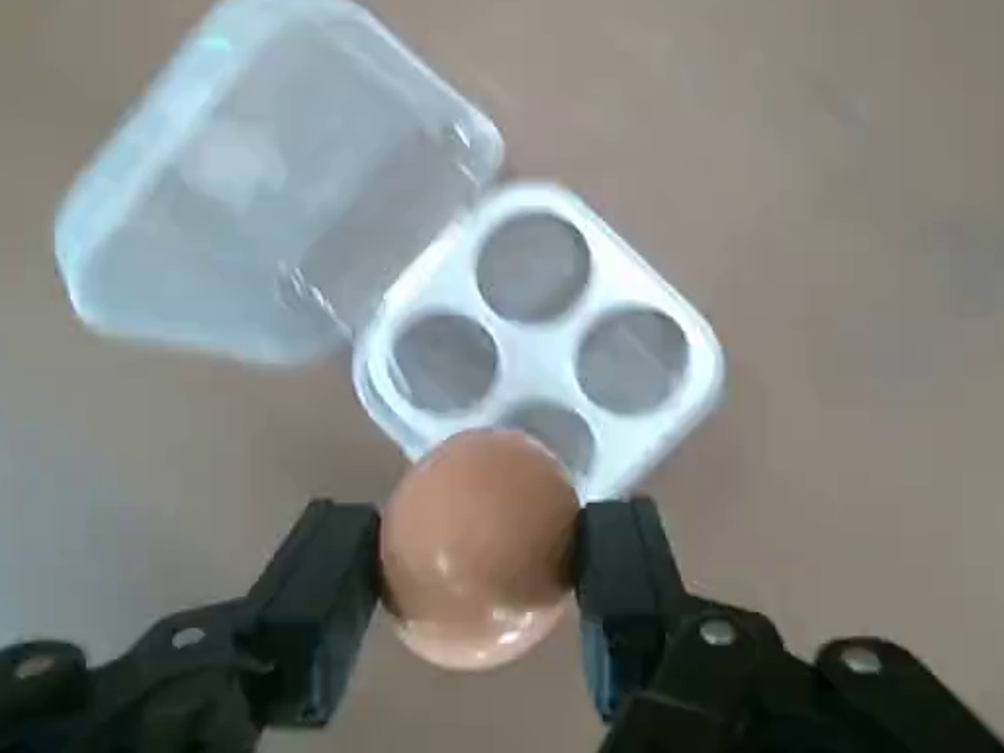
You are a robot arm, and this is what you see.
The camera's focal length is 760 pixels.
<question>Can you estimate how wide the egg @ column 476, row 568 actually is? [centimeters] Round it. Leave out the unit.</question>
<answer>3</answer>
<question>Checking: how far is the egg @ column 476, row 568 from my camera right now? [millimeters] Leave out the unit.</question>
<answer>127</answer>
